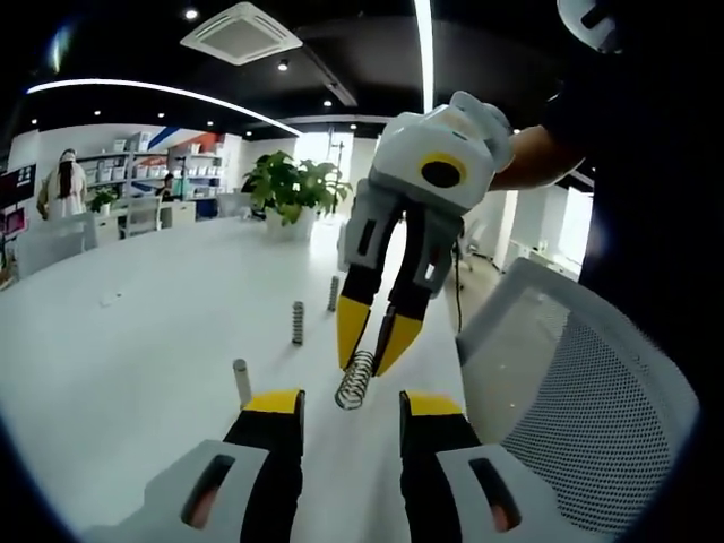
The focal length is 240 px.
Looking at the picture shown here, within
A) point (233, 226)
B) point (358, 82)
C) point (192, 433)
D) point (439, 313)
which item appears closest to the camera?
point (192, 433)

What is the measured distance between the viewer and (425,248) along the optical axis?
0.162 meters

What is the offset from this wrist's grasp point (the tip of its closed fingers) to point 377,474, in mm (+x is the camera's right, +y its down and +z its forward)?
(12, 92, 27)

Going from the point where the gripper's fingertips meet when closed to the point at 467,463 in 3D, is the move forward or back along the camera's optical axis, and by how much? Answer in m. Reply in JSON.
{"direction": "back", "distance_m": 0.066}

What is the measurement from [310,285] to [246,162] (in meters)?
7.163

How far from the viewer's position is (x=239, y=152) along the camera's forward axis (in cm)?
561.8

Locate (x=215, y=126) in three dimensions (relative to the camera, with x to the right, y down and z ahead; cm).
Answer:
(-357.1, -393.3, 432.2)

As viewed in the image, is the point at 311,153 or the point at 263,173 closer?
the point at 263,173

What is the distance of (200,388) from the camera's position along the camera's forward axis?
188 millimetres

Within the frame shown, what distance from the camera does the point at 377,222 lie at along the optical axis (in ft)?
0.519

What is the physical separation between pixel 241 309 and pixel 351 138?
5876 millimetres

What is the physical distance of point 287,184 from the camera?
77.0 centimetres

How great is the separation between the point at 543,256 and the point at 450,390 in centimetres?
360.7

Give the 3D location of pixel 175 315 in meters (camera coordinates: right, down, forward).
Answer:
(-0.280, 0.052, 0.292)

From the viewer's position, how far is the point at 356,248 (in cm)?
15.5

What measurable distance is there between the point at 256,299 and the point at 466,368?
359mm

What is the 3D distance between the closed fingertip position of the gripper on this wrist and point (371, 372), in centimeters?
4.1

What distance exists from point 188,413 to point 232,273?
1.236 ft

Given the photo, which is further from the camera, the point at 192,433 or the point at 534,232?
the point at 534,232

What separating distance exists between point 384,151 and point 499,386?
0.279 metres

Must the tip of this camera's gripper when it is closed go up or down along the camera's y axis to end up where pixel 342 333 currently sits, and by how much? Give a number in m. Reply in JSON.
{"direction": "up", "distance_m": 0.026}

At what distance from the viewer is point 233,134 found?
511.3 centimetres

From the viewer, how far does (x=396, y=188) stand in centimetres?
15.3

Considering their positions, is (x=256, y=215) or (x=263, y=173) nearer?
(x=263, y=173)

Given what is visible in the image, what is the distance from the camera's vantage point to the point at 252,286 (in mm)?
433

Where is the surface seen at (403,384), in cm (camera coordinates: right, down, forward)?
(5.2, 11.5, 25.0)

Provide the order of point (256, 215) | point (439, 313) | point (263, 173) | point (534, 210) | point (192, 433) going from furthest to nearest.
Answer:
point (534, 210)
point (256, 215)
point (263, 173)
point (439, 313)
point (192, 433)
